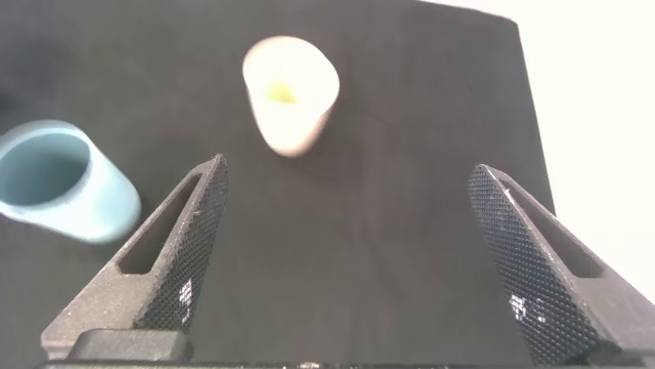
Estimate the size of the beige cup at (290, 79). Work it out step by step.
Real span ≈ 11.8 cm
Opposite edges: (280, 36), (308, 148)
Span in the image = √((308 − 280)² + (148 − 36)²) = 115 px
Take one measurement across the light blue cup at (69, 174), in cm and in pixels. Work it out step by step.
Real span ≈ 7.9 cm
Opposite edges: (53, 229), (83, 132)
Span in the image = √((83 − 53)² + (229 − 132)²) = 102 px
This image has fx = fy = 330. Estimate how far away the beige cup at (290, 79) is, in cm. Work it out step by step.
Distance = focal length × real span ÷ span in the image = 330 × 11.8 ÷ 115 = 33.9 cm
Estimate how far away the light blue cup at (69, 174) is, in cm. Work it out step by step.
Distance = focal length × real span ÷ span in the image = 330 × 7.9 ÷ 102 = 25.6 cm
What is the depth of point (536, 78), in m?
0.500
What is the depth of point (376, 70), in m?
0.455
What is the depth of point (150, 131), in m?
0.367
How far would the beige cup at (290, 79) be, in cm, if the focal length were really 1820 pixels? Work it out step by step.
Distance = focal length × real span ÷ span in the image = 1820 × 11.8 ÷ 115 = 186.7 cm
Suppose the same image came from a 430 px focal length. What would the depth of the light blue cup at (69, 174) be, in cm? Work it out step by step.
Distance = focal length × real span ÷ span in the image = 430 × 7.9 ÷ 102 = 33.3 cm
